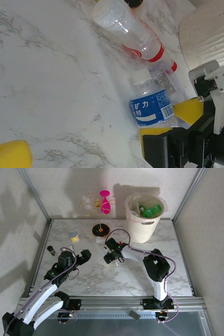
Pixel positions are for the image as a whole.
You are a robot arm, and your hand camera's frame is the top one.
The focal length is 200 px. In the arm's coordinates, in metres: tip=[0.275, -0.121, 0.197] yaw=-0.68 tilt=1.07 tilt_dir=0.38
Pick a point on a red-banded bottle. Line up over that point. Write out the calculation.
Red-banded bottle: at (130, 30)
Going straight down, the gripper lands at: (21, 157)
Offset right in the image ~ 0.114 m
Offset up in the image ~ 0.201 m
Image right, in the arm's axes = (cos(yaw), sin(yaw)) = (cos(-0.68), sin(-0.68)) = (0.778, -0.629)
Image up, in the arm's axes = (-sin(yaw), cos(yaw)) = (0.629, 0.778)
Move = offset right * image right + offset up * image up = 0.114 * (0.778, -0.629) + 0.201 * (0.629, 0.778) = (0.215, 0.085) m
New position = tip + move = (0.275, -0.121) + (0.215, 0.085) = (0.490, -0.036) m
Distance to move = sqrt(0.215**2 + 0.085**2) = 0.231 m
Lined up to begin with (within 0.02 m)? 0.231 >= 0.02, so no
